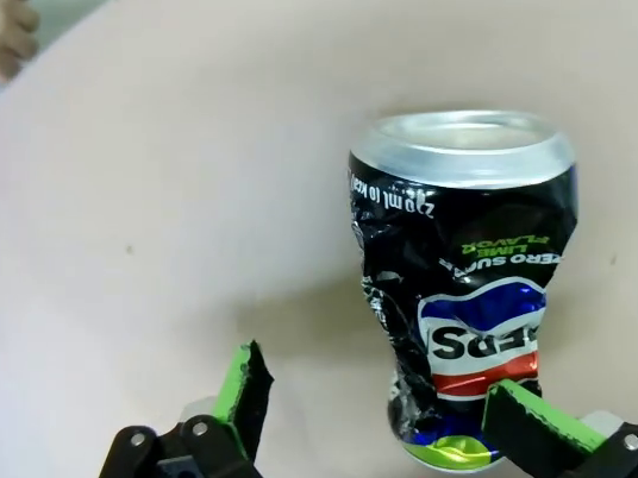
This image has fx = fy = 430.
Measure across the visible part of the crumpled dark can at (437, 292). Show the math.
Physical span ~ 5.0 cm
Edge pixels: (365, 294), (546, 289)
Span in pixels = sqrt((546 - 365)**2 + (294 - 289)**2) = 181 px
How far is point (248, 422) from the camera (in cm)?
10.6
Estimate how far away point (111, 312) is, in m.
0.151
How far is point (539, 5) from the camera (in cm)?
12.9
